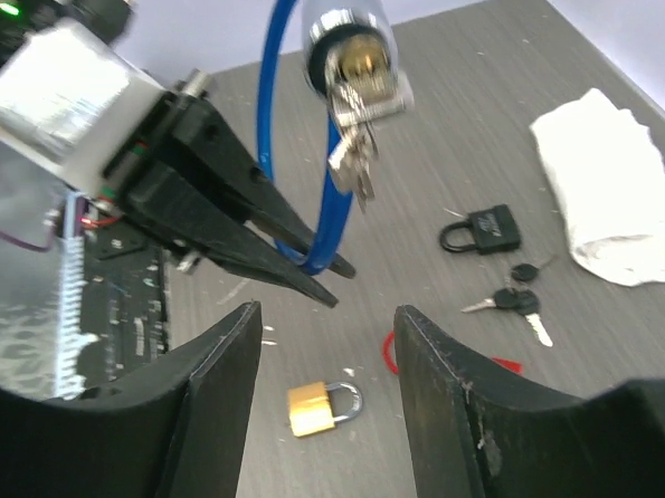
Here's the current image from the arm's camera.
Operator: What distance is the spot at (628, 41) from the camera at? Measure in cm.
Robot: Approximately 65 centimeters
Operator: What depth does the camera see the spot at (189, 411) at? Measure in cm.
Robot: Approximately 8 centimeters
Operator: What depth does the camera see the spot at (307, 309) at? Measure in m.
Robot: Approximately 0.51 meters
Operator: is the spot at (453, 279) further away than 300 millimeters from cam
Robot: Yes
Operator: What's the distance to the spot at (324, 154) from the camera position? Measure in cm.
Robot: Approximately 64 centimeters
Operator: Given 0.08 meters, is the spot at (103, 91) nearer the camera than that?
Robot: No
